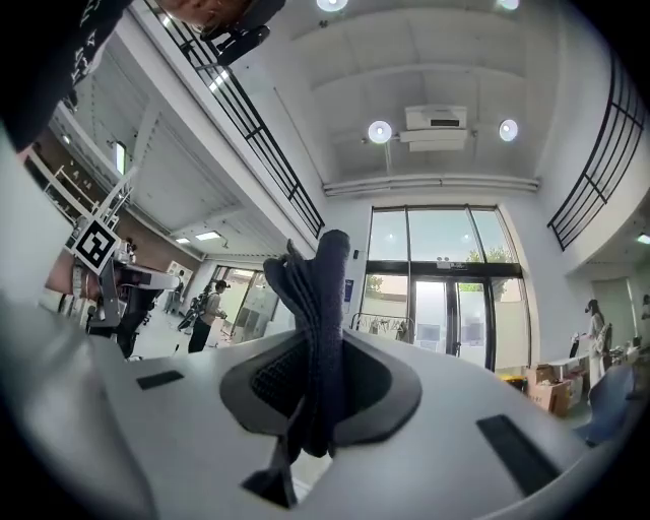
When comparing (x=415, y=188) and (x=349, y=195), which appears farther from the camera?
(x=349, y=195)

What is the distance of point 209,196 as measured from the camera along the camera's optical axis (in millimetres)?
2296

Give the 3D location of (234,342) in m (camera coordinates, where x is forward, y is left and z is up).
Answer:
(2.665, 1.908, -1.813)

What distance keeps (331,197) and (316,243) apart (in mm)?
2049

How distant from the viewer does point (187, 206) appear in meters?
2.675

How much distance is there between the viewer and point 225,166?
1.411 meters

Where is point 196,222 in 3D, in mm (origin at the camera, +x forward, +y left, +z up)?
(2969, 3063, 773)

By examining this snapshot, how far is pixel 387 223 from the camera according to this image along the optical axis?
3637 millimetres

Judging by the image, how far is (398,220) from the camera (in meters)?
3.564

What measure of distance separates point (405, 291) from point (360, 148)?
392.5cm

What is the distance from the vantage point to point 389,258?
10.361ft

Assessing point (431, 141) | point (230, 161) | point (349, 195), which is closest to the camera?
point (230, 161)

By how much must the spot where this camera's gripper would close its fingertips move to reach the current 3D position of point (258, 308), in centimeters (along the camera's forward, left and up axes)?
(279.1, 136.9, -102.2)

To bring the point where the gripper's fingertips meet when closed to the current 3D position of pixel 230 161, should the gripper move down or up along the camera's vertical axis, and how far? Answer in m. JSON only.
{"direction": "up", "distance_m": 1.131}

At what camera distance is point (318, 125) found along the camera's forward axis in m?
3.302

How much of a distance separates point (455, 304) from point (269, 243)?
3.964 m

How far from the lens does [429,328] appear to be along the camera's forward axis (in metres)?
2.241

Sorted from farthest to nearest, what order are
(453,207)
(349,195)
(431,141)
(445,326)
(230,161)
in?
(349,195) > (453,207) > (431,141) > (445,326) > (230,161)

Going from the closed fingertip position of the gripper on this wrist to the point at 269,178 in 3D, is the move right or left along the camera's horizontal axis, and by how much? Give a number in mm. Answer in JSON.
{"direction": "left", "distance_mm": 771}

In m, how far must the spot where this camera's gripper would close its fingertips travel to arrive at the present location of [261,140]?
2.913

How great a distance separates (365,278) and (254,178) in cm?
263.0

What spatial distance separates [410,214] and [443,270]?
163.8cm

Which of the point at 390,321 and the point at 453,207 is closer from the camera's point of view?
the point at 390,321

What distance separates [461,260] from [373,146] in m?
3.613

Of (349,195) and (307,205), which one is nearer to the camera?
(307,205)

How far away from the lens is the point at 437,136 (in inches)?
96.49

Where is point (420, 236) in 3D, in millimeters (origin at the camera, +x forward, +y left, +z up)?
(3135, -2139, 438)
